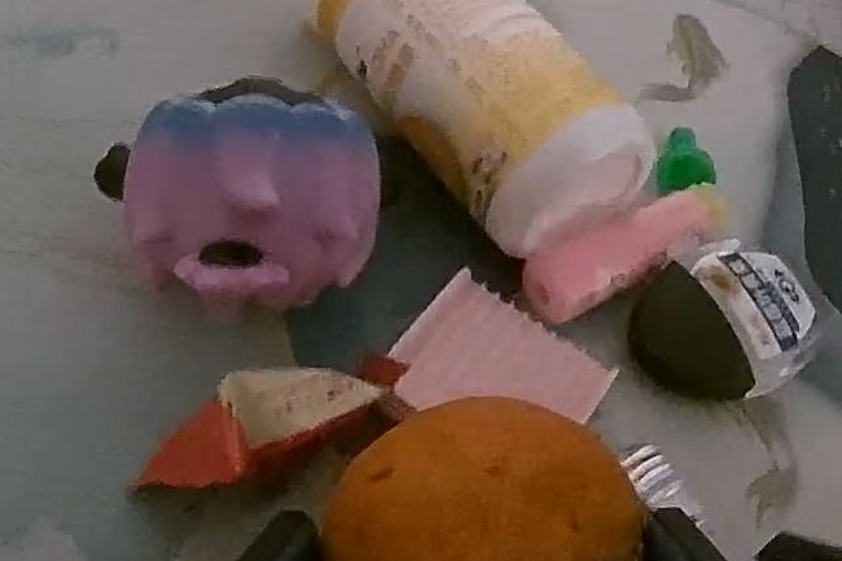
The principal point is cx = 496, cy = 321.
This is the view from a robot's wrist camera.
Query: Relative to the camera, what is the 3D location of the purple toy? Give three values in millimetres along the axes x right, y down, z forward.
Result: [-41, -18, 175]
